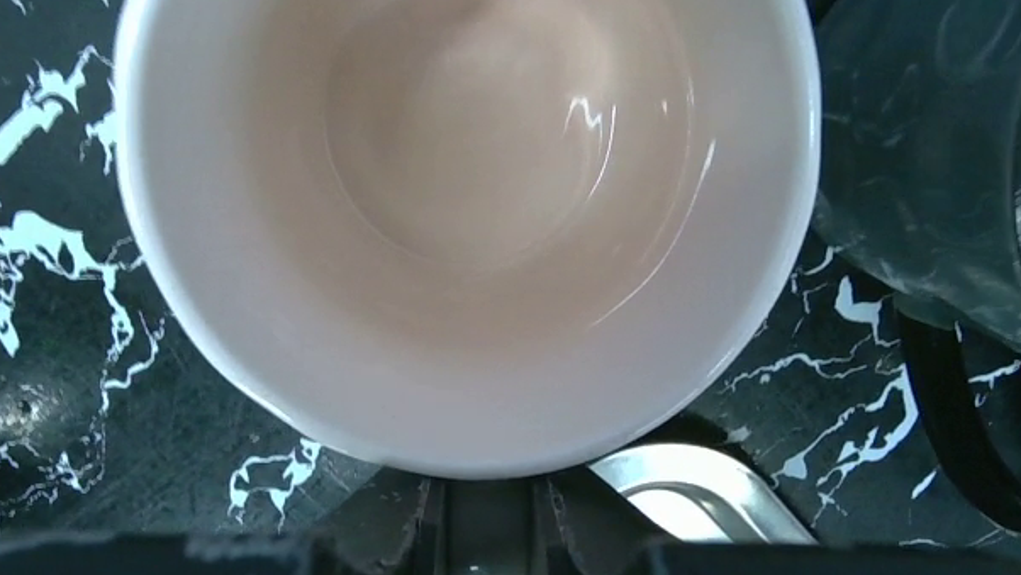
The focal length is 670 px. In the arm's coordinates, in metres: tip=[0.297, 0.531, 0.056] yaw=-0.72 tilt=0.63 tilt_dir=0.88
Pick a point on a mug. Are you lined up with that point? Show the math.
Mug: pixel (468, 177)
Spot straight below the gripper: (489, 414)
Offset right in the picture: about -0.004 m
Offset up in the picture: about 0.051 m
Picture right, in the arm's axes = (cos(yaw), sin(yaw)) = (cos(-0.72), sin(-0.72)) = (0.752, -0.659)
Picture up, in the arm's axes = (-sin(yaw), cos(yaw)) = (0.659, 0.752)
Move = offset right * picture right + offset up * picture up = -0.004 * (0.752, -0.659) + 0.051 * (0.659, 0.752) = (0.031, 0.041) m
New position = tip + move = (0.297, 0.531) + (0.031, 0.041) = (0.328, 0.572) m
Distance to move = sqrt(0.031^2 + 0.041^2) = 0.051 m
Lined up (within 0.02 m)? 0.051 >= 0.02, so no
